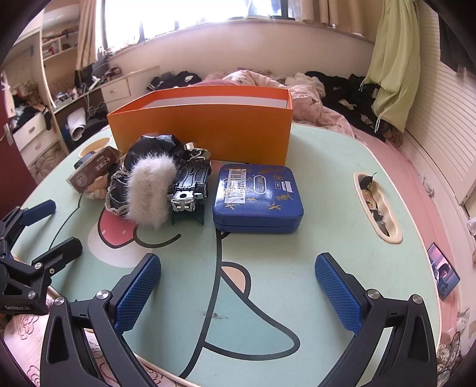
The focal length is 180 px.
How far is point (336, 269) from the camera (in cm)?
8.4
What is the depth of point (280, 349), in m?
0.075
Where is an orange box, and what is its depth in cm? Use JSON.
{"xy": [243, 124], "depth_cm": 17.7}
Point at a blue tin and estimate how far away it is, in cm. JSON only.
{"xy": [258, 199], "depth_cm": 13.2}
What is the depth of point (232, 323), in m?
0.088
